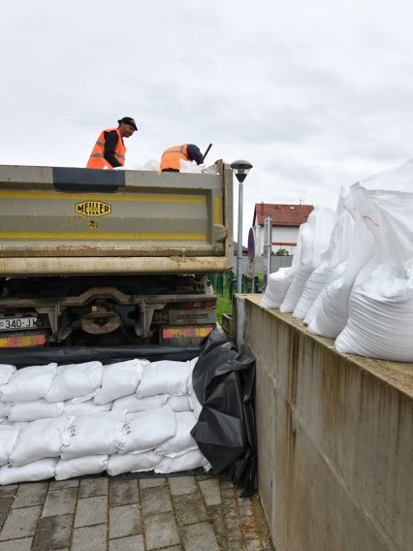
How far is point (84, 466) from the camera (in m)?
3.037
